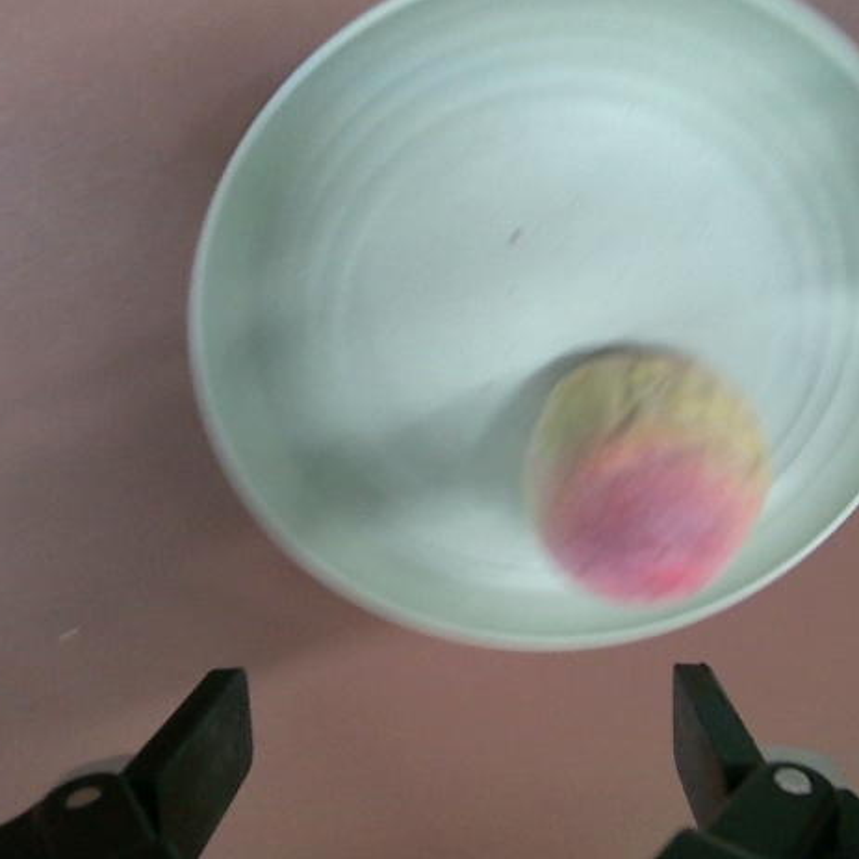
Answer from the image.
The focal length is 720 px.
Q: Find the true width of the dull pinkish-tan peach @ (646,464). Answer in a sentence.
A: To grasp the dull pinkish-tan peach @ (646,464), the gripper must open about 0.076 m.
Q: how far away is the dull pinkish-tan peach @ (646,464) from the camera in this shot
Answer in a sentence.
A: Looking through the camera, the dull pinkish-tan peach @ (646,464) is about 0.215 m away.
